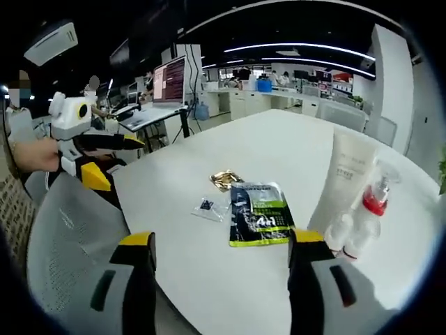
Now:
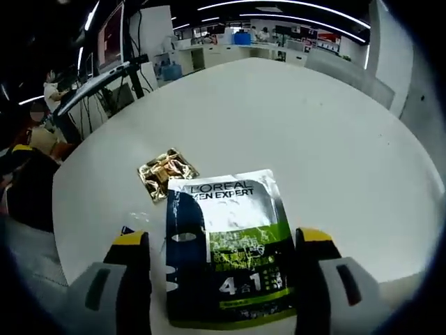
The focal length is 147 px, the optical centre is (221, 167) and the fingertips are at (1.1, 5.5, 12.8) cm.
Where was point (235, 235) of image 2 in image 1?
[263, 203]
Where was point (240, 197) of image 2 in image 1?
[265, 190]
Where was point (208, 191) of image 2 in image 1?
[250, 187]
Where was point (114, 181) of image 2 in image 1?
[191, 182]
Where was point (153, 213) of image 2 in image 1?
[221, 195]
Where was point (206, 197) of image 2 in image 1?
[249, 189]
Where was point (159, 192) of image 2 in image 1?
[225, 187]
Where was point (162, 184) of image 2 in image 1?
[225, 184]
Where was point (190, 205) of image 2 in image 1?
[242, 192]
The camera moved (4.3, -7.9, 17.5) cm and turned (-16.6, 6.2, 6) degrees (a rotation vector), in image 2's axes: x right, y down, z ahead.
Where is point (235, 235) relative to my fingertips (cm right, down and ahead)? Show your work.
Match in image 1: (263, 203)
Lens distortion: small
Without the rotation = (263, 203) rotated by (16.6, -6.2, -6) degrees = (247, 156)
Disparity in y = 156 − 235 = -79 px
Pixels from centre = 156 − 167 = -11 px
Depth = (focal length × move down − pixels from centre × move ahead) ÷ disparity = (147 × (-7.9) − (-11) × 17.5) ÷ (-79) = (-1161.3 − (-192.5)) ÷ (-79) = -968.8 ÷ (-79) = 12.3 cm
Right of the camera ≈ 1.2 cm
Down from the camera ≈ 6.2 cm
From the fingertips = (right, down, depth) − fingertips = (1.2, 6.2, 12.3) − (1.1, 5.5, 12.8) = (0.1, 0.7, -0.5) cm
Between the fingers? yes
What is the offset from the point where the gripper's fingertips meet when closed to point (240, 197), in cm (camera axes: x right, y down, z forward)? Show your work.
Match in image 1: (265, 190)
Lens distortion: small
Without the rotation = (265, 190) rotated by (16.6, -6.2, -6) degrees = (248, 143)
Disparity in y = 143 − 197 = -54 px
Pixels from centre = 143 − 167 = -24 px
Depth = (focal length × move down − pixels from centre × move ahead) ÷ disparity = (147 × (-7.9) − (-24) × 17.5) ÷ (-54) = (-1161.3 − (-420)) ÷ (-54) = -741.3 ÷ (-54) = 13.7 cm
Right of the camera = (x − centre x) × depth ÷ focal length = (240 − 221) × 13.7 ÷ 147 = 1.8 cm
Down from the camera = (y − centre y) × depth ÷ focal length = (197 − 167) × 13.7 ÷ 147 = 2.8 cm
From the fingertips = (right, down, depth) − fingertips = (1.8, 2.8, 13.7) − (1.1, 5.5, 12.8) = (0.7, -2.7, 0.9) cm
Between the fingers? no
